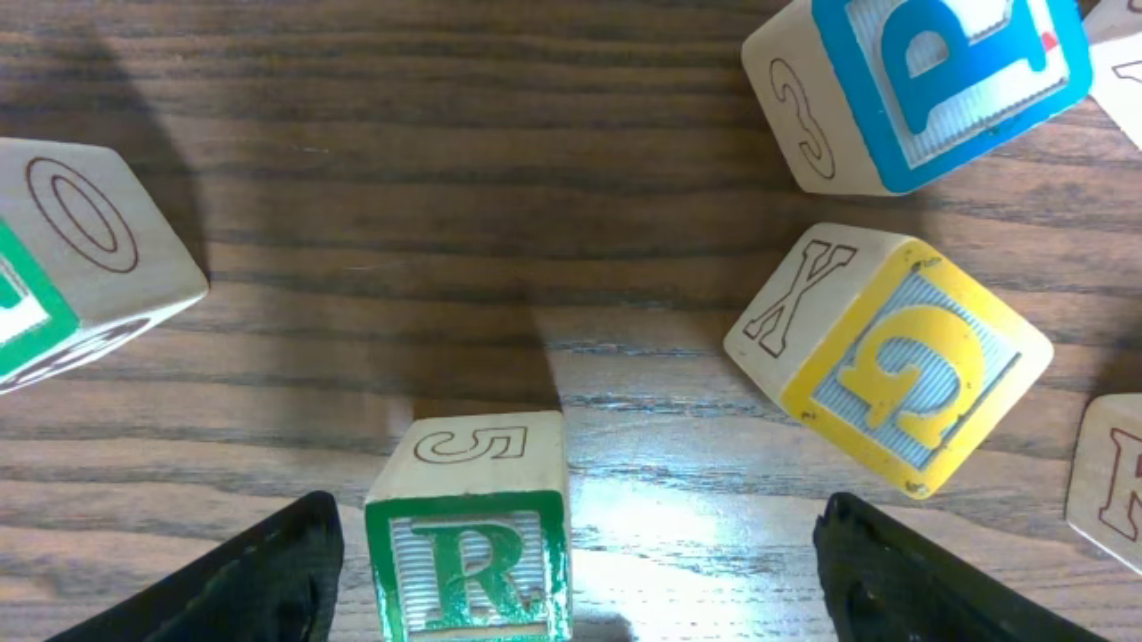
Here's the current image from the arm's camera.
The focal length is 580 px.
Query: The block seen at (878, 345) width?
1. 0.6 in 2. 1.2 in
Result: 2
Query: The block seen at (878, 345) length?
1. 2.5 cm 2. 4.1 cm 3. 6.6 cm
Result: 2
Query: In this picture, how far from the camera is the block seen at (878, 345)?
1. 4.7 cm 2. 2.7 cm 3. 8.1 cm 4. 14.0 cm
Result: 3
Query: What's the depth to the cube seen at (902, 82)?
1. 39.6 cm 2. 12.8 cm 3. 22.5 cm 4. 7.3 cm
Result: 4
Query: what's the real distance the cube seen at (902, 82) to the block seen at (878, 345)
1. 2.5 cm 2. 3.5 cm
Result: 2
